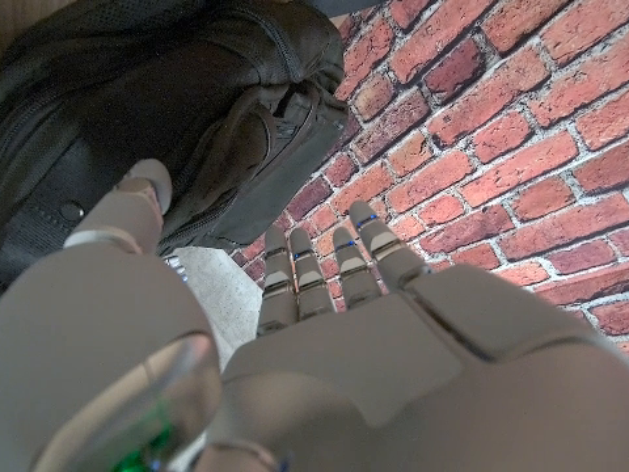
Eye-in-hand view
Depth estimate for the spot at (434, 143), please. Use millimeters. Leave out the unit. 633
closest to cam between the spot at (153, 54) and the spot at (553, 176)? spot at (153, 54)
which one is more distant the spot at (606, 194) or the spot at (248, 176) spot at (606, 194)
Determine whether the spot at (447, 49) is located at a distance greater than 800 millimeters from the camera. no
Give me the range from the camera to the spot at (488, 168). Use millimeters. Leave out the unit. 618
